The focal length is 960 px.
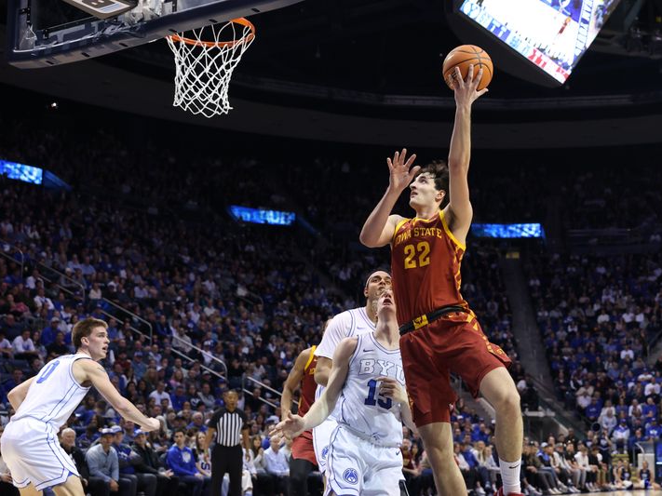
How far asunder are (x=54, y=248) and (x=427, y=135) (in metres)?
15.0

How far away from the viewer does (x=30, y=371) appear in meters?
16.0

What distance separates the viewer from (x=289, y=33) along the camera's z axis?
26.5 m

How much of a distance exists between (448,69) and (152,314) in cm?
1610

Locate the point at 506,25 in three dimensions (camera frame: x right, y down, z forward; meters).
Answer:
(2.60, -3.28, 14.15)

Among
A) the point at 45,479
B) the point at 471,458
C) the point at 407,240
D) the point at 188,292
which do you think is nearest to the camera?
the point at 407,240

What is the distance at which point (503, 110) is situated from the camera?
30.6 metres

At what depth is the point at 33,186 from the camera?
25.4 m

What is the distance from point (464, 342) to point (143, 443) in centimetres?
939

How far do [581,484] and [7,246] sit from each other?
13547 mm

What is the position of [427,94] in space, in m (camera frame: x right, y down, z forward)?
(3.12, -4.95, 30.93)

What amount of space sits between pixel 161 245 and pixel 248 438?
38.5 ft

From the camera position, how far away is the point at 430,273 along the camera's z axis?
5.74m

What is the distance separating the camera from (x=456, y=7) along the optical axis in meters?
13.9

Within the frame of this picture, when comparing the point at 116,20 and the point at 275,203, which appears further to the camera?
the point at 275,203

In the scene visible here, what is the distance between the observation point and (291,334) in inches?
953

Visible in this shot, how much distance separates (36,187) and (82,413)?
39.0 ft

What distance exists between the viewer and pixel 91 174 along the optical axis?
1087 inches

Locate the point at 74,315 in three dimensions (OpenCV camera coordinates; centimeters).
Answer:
(-499, 130, 1870)

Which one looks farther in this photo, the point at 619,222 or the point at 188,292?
the point at 619,222

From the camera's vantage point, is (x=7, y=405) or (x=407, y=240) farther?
(x=7, y=405)

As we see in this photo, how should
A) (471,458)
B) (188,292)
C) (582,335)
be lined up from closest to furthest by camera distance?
1. (471,458)
2. (188,292)
3. (582,335)

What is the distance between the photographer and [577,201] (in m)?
34.0
